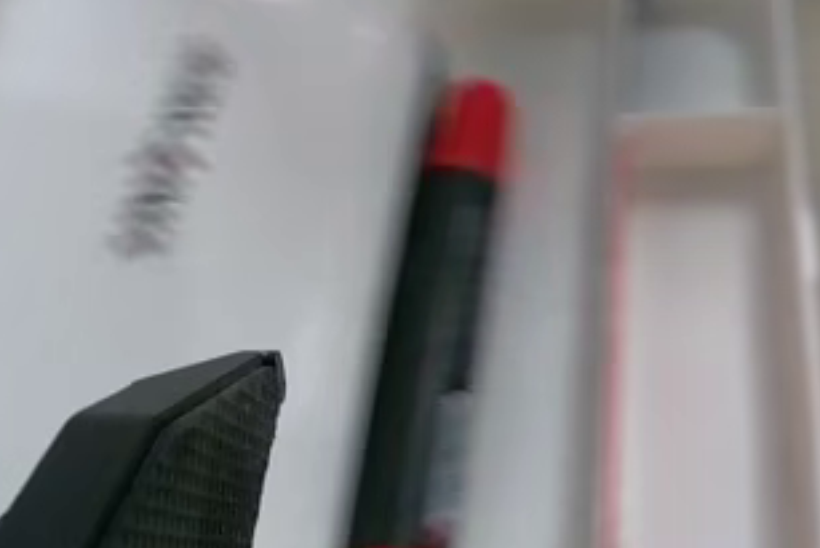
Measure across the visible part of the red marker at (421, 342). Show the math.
Physical size ≈ 1.7 cm
Endpoints: (386, 336), (473, 351)
Apparent size = √((473 − 386)² + (351 − 336)²) = 88 px
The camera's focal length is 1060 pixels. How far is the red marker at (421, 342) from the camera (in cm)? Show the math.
Depth = focal length × physical size / apparent size = 1060 × 1.7 / 88 = 20.5 cm
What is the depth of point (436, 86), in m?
0.249
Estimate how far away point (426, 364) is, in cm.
20.0
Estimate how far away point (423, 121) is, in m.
0.241
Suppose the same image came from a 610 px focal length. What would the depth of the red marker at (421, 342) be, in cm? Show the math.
Depth = focal length × physical size / apparent size = 610 × 1.7 / 88 = 11.8 cm
